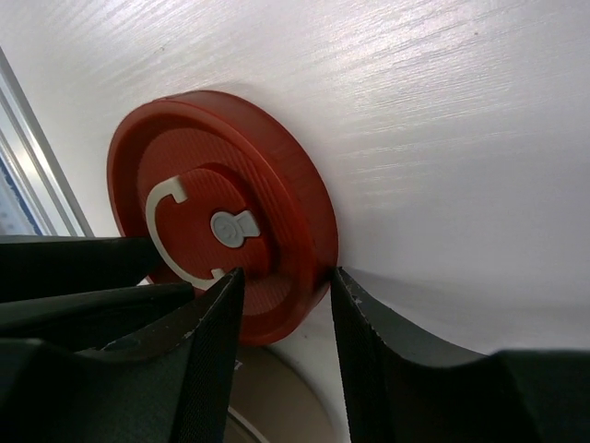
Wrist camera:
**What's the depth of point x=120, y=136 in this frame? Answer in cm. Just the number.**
15.3

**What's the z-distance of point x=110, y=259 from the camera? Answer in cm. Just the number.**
17.2

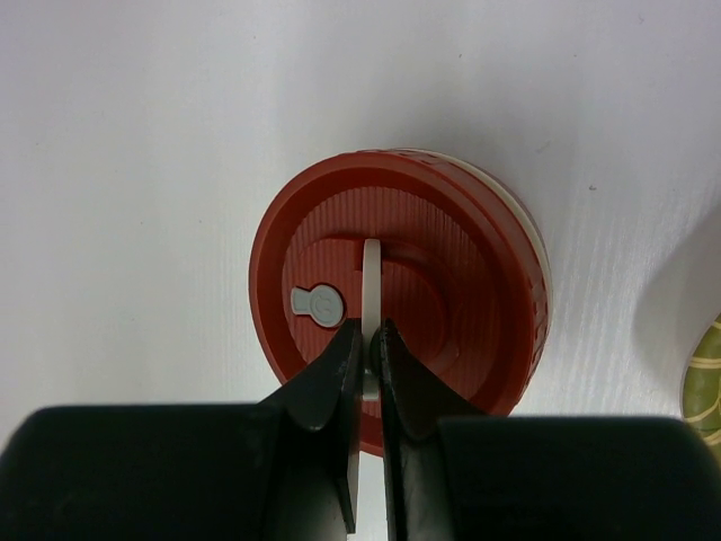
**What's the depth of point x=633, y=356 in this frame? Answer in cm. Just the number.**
18.9

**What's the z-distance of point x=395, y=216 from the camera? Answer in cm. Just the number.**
14.8

